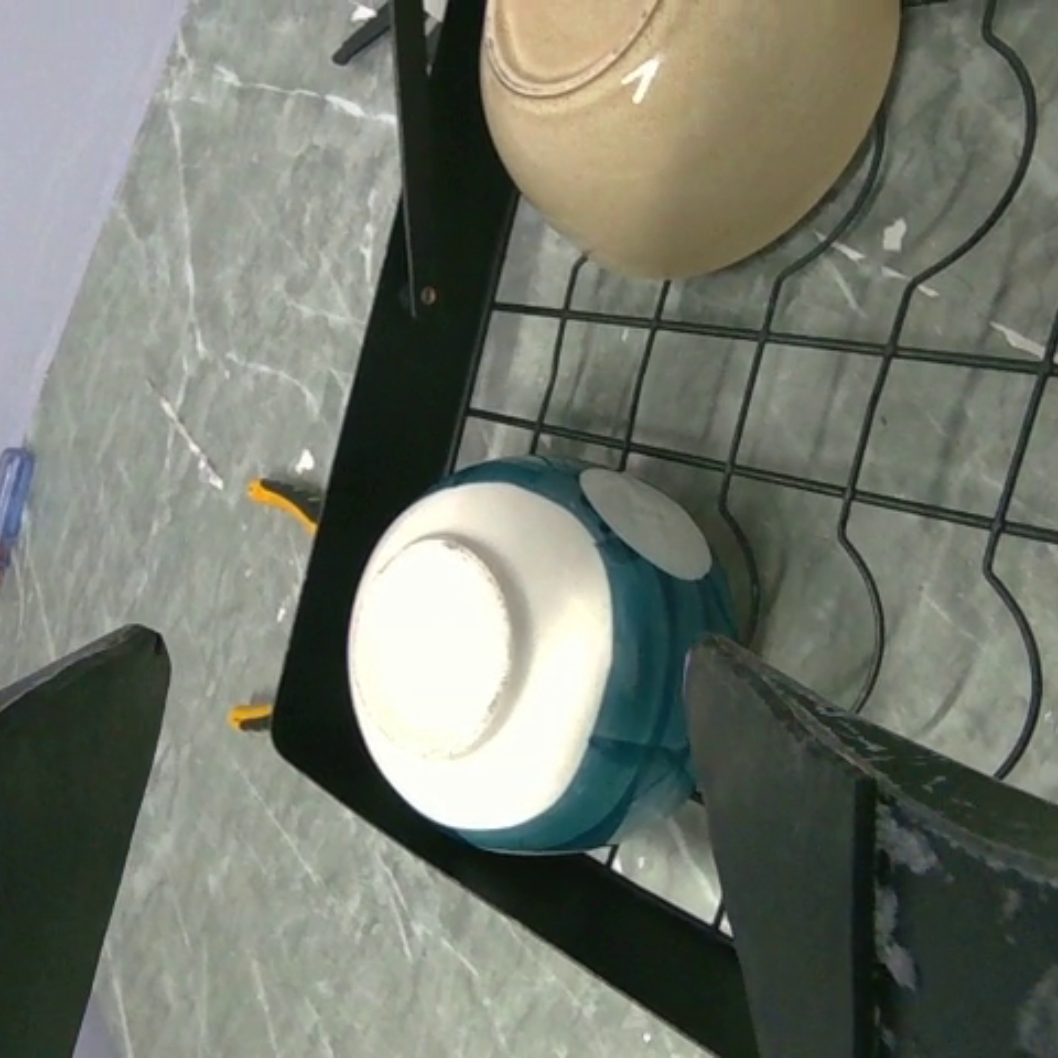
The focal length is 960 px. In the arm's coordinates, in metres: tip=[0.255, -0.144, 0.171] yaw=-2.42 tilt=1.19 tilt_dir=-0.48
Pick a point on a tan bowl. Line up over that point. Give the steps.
Tan bowl: at (679, 111)
Spot straight below the gripper: (821, 669)
Offset right in the image ≈ 0.003 m
Offset up in the image ≈ 0.131 m
Image right, in the arm's axes = (cos(yaw), sin(yaw)) = (cos(-2.42), sin(-2.42)) = (-0.751, -0.661)
Image up, in the arm's axes = (-sin(yaw), cos(yaw)) = (0.661, -0.751)
Move = offset right × image right + offset up × image up = 0.003 × (-0.751, -0.661) + 0.131 × (0.661, -0.751) = (0.084, -0.100) m
Target = tip + move = (0.255, -0.144) + (0.084, -0.100) = (0.339, -0.244) m
Length of the move = √(0.084² + (-0.100)²) = 0.131 m
Already lined up (within 0.02 m)? 0.131 ≥ 0.02, so no
